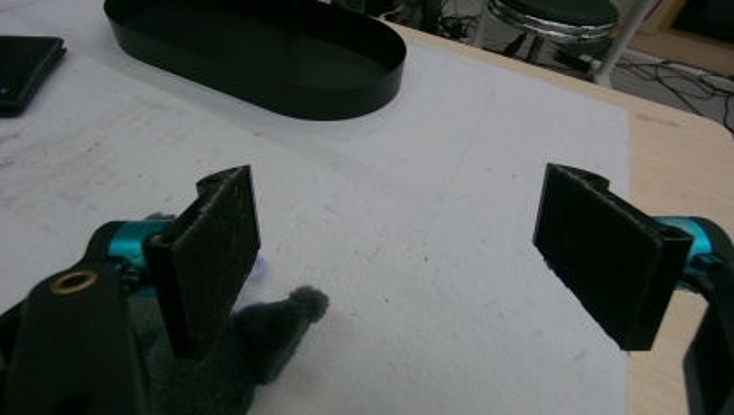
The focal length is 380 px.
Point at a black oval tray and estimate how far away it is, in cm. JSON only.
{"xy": [302, 56], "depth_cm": 37.1}
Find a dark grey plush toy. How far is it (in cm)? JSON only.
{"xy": [206, 386], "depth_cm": 12.9}
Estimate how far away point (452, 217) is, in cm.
24.8
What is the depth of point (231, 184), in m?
0.095
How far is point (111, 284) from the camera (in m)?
0.065
